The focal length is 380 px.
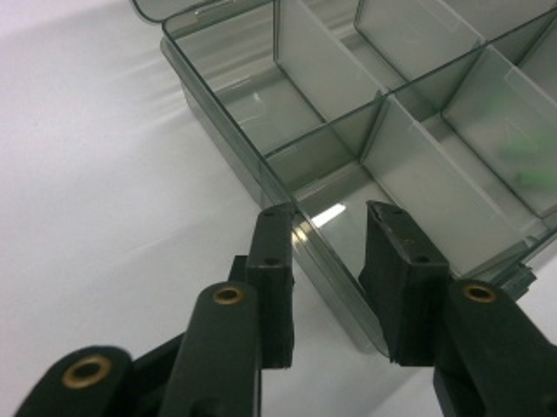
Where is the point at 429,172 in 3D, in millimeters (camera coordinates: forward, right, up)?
(112, 46, 11)

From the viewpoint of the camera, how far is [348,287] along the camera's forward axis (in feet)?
0.267

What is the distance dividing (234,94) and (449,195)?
0.348 ft

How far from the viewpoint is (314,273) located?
4.88 inches

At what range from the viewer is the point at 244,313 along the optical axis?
0.061m

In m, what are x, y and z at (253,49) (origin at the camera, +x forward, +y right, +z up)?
(0.164, -0.011, 0.069)

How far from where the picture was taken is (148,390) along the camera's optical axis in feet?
0.205

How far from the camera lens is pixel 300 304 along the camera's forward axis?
131 millimetres

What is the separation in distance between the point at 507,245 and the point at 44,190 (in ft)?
0.523

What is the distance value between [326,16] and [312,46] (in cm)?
5.6

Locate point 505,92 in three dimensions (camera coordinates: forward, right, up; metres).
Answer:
(0.136, 0.085, 0.043)

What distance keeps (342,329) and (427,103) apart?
9.4 cm

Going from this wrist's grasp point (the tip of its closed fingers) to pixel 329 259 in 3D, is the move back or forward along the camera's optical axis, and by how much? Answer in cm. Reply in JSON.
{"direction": "back", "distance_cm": 2.8}

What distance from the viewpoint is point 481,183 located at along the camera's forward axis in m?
0.157

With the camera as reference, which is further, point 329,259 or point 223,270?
point 223,270

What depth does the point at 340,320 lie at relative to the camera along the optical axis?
130mm

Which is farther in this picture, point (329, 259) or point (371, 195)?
point (371, 195)

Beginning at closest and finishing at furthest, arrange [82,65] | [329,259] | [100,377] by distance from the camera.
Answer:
[100,377]
[329,259]
[82,65]

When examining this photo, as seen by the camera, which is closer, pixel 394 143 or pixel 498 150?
pixel 394 143

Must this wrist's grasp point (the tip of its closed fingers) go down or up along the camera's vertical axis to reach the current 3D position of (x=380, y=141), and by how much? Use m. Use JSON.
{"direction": "up", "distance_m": 0.030}

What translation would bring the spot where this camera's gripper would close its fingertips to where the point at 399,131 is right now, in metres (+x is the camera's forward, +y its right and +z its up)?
(0.013, 0.024, 0.033)

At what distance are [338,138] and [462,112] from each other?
0.076 meters

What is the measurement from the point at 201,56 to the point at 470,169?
0.123 metres

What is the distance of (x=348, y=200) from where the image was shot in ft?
0.492

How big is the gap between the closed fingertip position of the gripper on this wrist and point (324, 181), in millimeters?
44

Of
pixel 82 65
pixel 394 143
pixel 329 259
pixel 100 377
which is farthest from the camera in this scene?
pixel 82 65

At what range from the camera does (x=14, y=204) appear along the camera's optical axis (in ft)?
0.476
